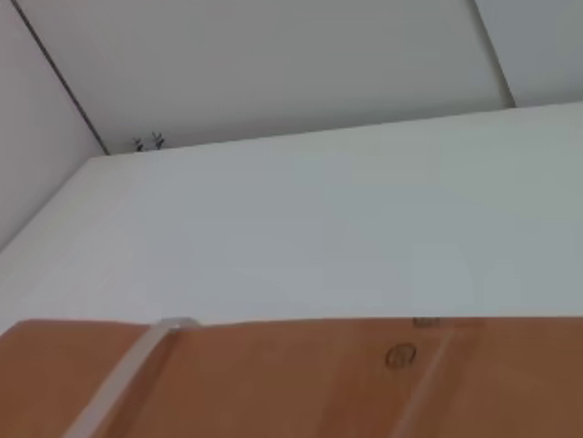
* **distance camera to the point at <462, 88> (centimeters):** 76.8
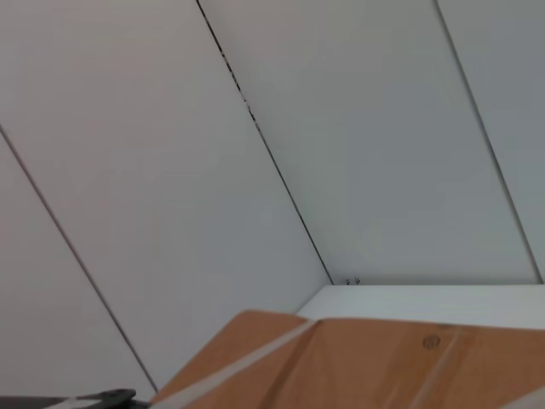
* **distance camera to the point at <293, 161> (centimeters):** 99.1
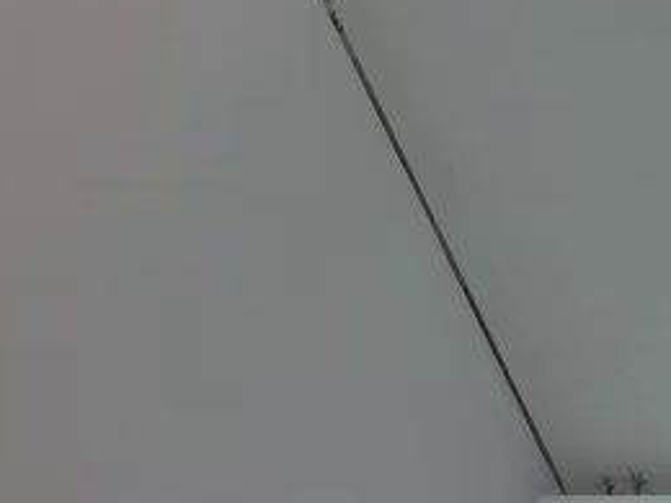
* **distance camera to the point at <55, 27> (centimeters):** 89.9
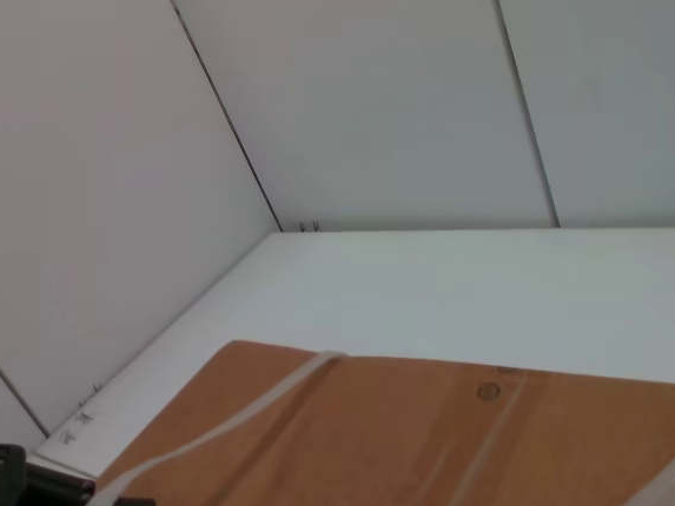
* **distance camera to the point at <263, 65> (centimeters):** 87.2
